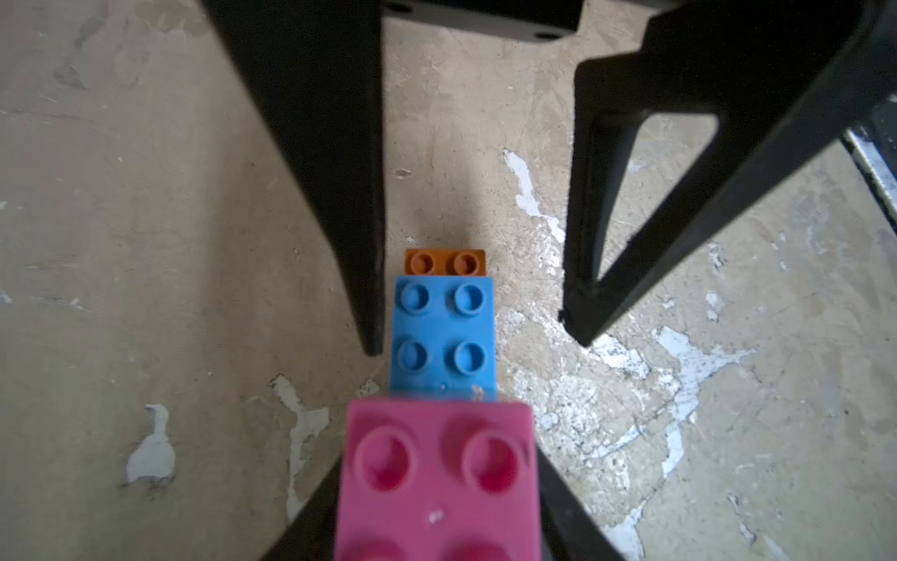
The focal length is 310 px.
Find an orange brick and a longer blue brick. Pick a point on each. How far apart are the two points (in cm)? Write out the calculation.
Orange brick: pixel (425, 262), depth ≈ 11.6 cm
Longer blue brick: pixel (444, 316), depth ≈ 9.8 cm
Offset in the image plane ≈ 1.8 cm
Depth offset = 11.6 − 9.8 = 1.8 cm
Total distance = √(offset in the image plane² + depth offset²) = √(1.8² + 1.8²) = 2.5 cm
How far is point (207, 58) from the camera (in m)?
0.201
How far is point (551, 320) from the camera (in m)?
0.153
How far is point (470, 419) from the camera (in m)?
0.054
